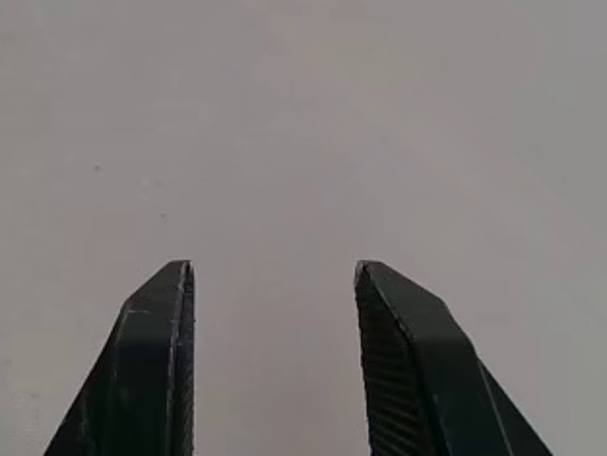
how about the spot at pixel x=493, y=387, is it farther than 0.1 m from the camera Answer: No
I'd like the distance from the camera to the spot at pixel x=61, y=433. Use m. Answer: About 0.071 m
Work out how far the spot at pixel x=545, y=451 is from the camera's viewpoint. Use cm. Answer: About 7.5 cm
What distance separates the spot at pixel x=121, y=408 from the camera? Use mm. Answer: About 72 mm
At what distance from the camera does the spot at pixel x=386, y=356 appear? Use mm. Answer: About 89 mm
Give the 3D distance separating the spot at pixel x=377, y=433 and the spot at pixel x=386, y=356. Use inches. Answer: About 0.4 in
